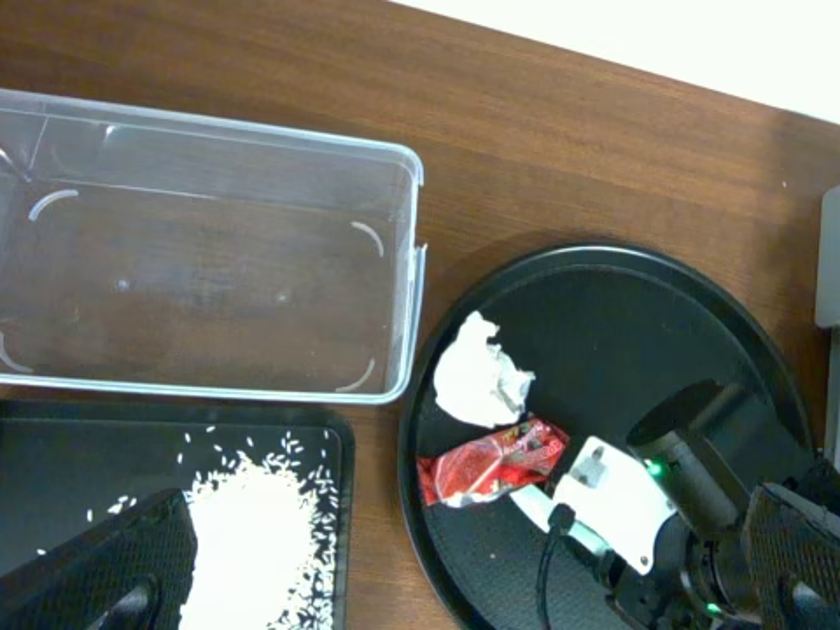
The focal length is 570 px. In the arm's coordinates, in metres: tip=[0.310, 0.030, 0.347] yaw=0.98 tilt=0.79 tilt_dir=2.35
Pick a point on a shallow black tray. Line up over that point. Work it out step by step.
Shallow black tray: pixel (23, 464)
Where the gripper would land: (382, 501)
Offset right in the image: about -0.248 m
Offset up in the image: about 0.021 m
Image right, in the arm's axes = (cos(yaw), sin(yaw)) = (cos(0.98), sin(0.98)) = (0.557, 0.830)
Image up, in the arm's axes = (-sin(yaw), cos(yaw)) = (-0.830, 0.557)
Move = offset right * image right + offset up * image up = -0.248 * (0.557, 0.830) + 0.021 * (-0.830, 0.557) = (-0.156, -0.194) m
Target = tip + move = (0.310, 0.030) + (-0.156, -0.194) = (0.154, -0.164) m
Distance to move = sqrt((-0.156)^2 + (-0.194)^2) = 0.249 m
Lined up before moving (within 0.02 m)? 0.249 >= 0.02, so no
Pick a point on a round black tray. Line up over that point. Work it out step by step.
Round black tray: pixel (622, 326)
Where the gripper would land: (382, 501)
Offset right in the image: about 0.205 m
Offset up in the image: about 0.152 m
Image right, in the arm's axes = (cos(yaw), sin(yaw)) = (cos(0.98), sin(0.98)) = (0.557, 0.830)
Image up, in the arm's axes = (-sin(yaw), cos(yaw)) = (-0.830, 0.557)
Move = offset right * image right + offset up * image up = 0.205 * (0.557, 0.830) + 0.152 * (-0.830, 0.557) = (-0.012, 0.255) m
Target = tip + move = (0.310, 0.030) + (-0.012, 0.255) = (0.298, 0.285) m
Distance to move = sqrt((-0.012)^2 + 0.255^2) = 0.255 m
Lined up before moving (within 0.02 m)? 0.255 >= 0.02, so no
